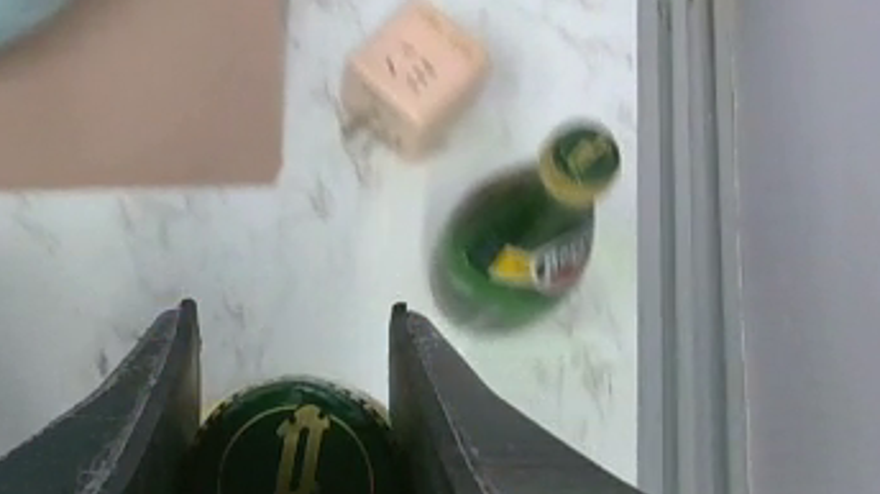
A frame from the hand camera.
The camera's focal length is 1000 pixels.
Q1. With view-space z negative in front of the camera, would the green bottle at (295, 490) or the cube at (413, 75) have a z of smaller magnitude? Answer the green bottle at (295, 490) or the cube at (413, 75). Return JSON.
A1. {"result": "the green bottle"}

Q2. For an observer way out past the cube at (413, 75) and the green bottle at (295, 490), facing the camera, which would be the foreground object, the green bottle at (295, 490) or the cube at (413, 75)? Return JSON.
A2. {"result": "the cube"}

